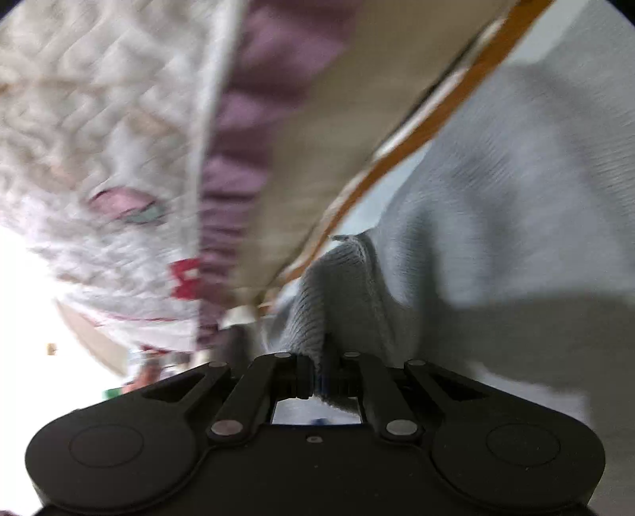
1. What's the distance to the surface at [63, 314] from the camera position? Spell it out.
one hundred four centimetres
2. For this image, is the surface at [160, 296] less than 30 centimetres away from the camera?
no
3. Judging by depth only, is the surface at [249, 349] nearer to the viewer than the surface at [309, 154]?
no
